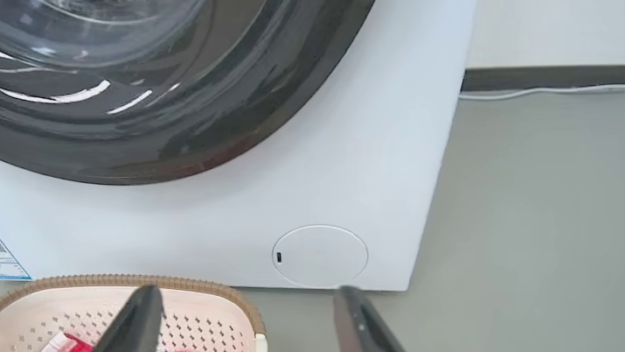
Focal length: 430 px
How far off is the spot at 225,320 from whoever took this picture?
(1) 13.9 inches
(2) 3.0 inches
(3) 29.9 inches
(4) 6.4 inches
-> (1)
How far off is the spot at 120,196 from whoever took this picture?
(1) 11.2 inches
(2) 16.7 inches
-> (2)
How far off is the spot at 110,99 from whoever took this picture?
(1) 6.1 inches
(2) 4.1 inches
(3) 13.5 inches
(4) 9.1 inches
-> (3)
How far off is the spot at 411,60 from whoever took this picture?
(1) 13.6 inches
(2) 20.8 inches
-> (1)
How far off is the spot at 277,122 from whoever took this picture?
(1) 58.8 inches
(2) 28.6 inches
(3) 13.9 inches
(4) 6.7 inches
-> (3)
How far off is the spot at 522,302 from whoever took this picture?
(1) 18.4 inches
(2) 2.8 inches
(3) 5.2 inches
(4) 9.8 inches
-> (1)
